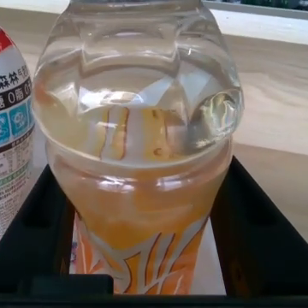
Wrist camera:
**Give me the depth of the spot at pixel x=243, y=143.**
16.5 inches

**Depth check: which is nearer the camera, the spot at pixel x=250, y=159 or the spot at pixel x=0, y=102?**
The spot at pixel x=0, y=102

**is the spot at pixel x=0, y=50 closer than 9.8 inches to the camera**
Yes

